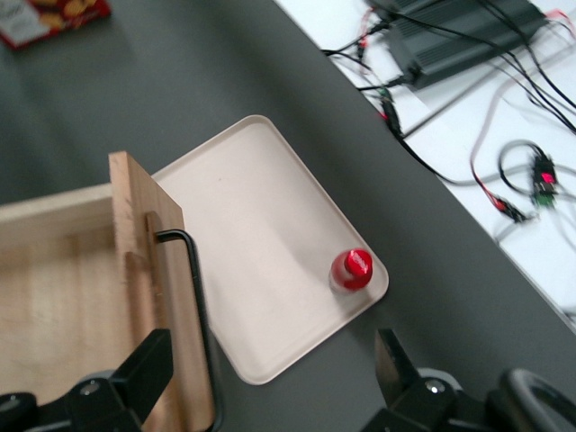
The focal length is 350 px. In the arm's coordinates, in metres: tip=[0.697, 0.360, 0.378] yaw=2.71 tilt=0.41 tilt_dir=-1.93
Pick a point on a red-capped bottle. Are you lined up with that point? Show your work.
Red-capped bottle: at (351, 272)
Where the gripper would land: (297, 322)
Gap right in the image ≈ 0.064 m
Gap up in the image ≈ 0.053 m
Image right, in the arm's axes = (cos(yaw), sin(yaw)) = (cos(2.71), sin(2.71)) = (-0.908, 0.418)
Image up, in the arm's axes = (-sin(yaw), cos(yaw)) = (-0.418, -0.908)
Move = gap right * image right + gap up * image up = 0.064 * (-0.908, 0.418) + 0.053 * (-0.418, -0.908) = (-0.080, -0.021) m
New position = tip + move = (0.697, 0.360) + (-0.080, -0.021) = (0.617, 0.339) m
Length of the move = sqrt((-0.080)^2 + (-0.021)^2) = 0.083 m
Lined up (within 0.02 m)? 0.083 >= 0.02, so no
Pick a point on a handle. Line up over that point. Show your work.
Handle: at (171, 234)
Where the gripper would land: (297, 322)
Gap right in the image ≈ -0.096 m
Gap up in the image ≈ 0.078 m
Image right, in the arm's axes = (cos(yaw), sin(yaw)) = (cos(2.71), sin(2.71)) = (-0.908, 0.418)
Image up, in the arm's axes = (-sin(yaw), cos(yaw)) = (-0.418, -0.908)
Move = gap right * image right + gap up * image up = -0.096 * (-0.908, 0.418) + 0.078 * (-0.418, -0.908) = (0.055, -0.111) m
New position = tip + move = (0.697, 0.360) + (0.055, -0.111) = (0.752, 0.249) m
Length of the move = sqrt(0.055^2 + (-0.111)^2) = 0.124 m
Lined up already (within 0.02 m)? 0.124 >= 0.02, so no
